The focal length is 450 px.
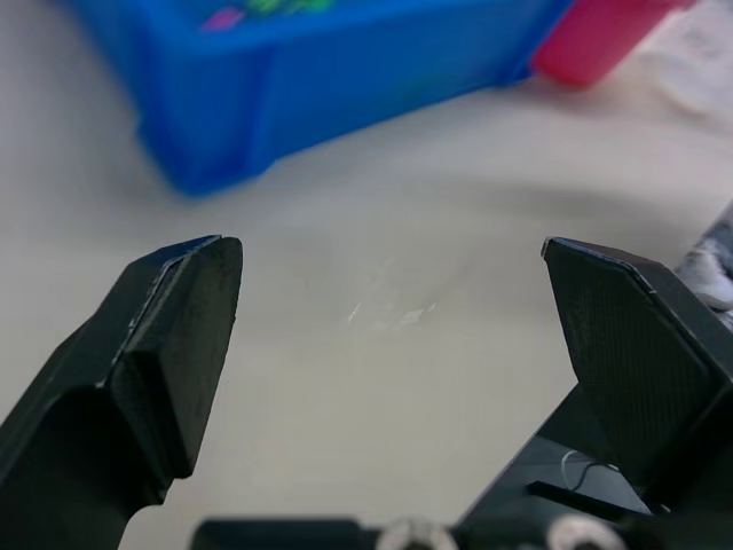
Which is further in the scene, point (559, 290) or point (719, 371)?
point (559, 290)

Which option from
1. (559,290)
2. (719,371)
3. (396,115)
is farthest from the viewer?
(396,115)

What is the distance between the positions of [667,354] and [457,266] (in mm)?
159

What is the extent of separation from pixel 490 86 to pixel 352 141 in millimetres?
137

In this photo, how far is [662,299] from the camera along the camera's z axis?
0.064 meters

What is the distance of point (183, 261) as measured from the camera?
7.1 centimetres

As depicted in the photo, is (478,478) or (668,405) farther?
(478,478)

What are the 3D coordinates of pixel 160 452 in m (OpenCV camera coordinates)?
(-0.029, 0.025, 0.064)

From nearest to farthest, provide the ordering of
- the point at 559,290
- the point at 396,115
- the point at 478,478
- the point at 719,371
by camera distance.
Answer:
the point at 719,371 < the point at 559,290 < the point at 478,478 < the point at 396,115

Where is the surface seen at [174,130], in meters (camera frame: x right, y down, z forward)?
(-0.072, -0.056, 0.173)

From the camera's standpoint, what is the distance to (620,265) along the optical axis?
0.236 feet

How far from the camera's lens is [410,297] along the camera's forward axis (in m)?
0.205

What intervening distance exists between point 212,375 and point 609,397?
67 millimetres

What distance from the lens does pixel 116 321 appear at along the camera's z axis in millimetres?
60

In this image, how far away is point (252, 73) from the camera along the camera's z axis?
16.2 cm

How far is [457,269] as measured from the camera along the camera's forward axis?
21.9 centimetres

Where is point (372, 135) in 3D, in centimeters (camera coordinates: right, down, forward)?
(0.5, -7.8, 25.1)

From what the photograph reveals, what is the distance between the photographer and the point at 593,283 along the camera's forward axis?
7.8 cm

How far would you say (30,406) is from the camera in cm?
5.4

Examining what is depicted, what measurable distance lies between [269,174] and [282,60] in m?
0.060

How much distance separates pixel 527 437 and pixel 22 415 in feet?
0.600

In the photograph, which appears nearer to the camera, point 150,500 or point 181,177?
point 150,500
